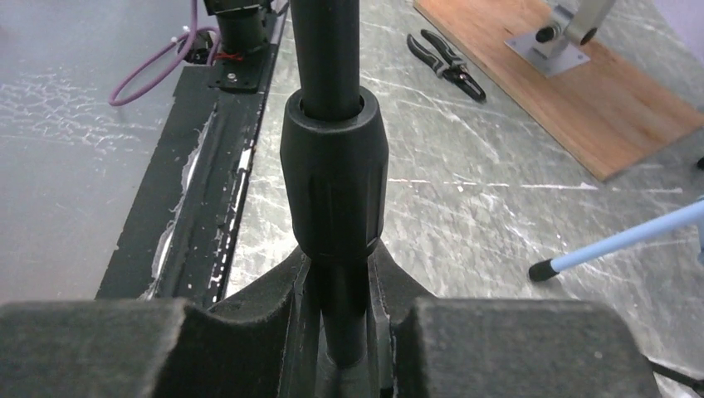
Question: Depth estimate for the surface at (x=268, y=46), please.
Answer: 0.565 meters

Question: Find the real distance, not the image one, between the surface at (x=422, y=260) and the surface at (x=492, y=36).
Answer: 0.423 meters

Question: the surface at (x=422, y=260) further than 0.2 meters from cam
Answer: yep

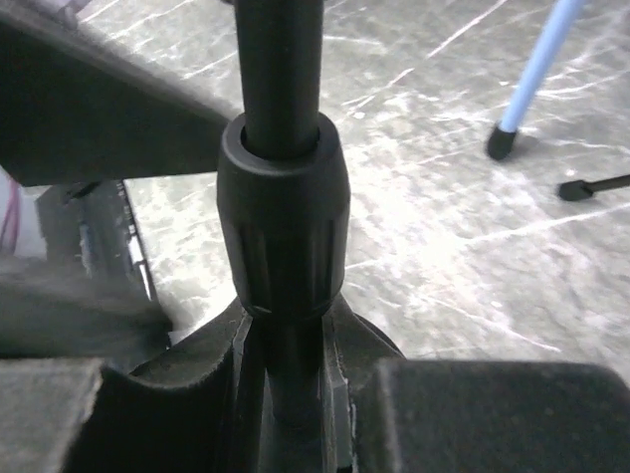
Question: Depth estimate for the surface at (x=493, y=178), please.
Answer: 0.325 meters

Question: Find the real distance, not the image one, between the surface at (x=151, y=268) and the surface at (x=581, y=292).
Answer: 0.372 meters

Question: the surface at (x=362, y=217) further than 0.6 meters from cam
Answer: nope

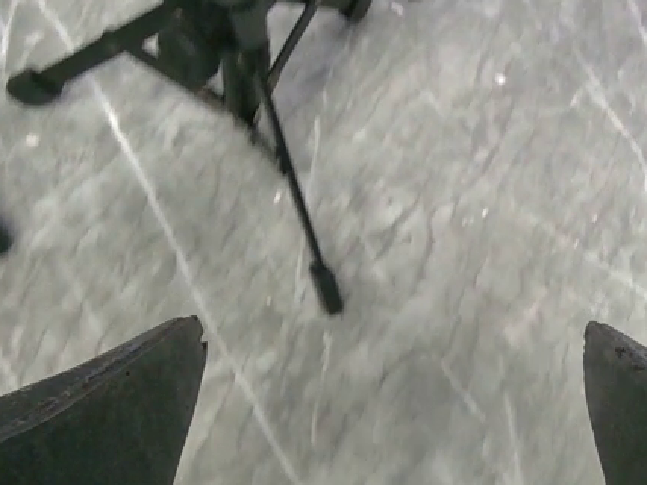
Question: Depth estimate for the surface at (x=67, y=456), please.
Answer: 0.097 meters

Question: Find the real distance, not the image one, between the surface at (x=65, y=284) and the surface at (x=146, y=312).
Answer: 0.034 meters

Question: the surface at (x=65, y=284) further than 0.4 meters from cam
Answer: nope

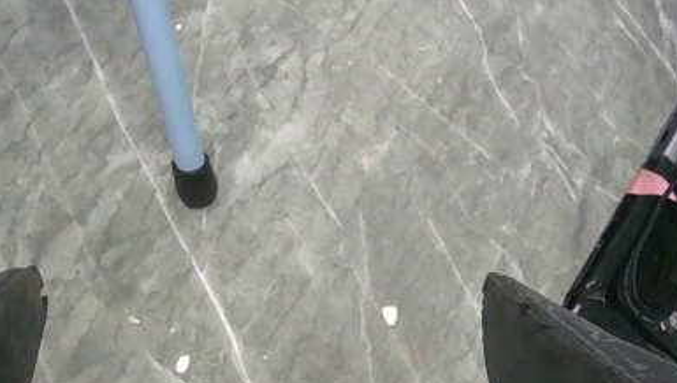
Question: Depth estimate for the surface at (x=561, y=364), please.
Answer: 0.106 meters

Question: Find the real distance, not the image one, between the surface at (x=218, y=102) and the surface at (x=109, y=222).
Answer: 0.085 meters

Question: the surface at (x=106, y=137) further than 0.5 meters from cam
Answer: nope

